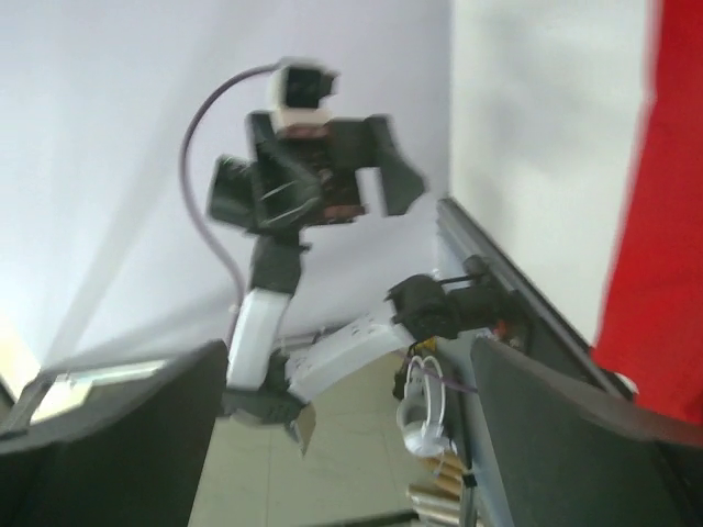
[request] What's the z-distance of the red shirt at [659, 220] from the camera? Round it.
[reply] 29cm
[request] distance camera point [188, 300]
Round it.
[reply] 89cm
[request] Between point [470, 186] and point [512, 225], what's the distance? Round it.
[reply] 16cm
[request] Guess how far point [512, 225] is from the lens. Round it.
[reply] 55cm
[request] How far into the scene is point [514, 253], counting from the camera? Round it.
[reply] 56cm
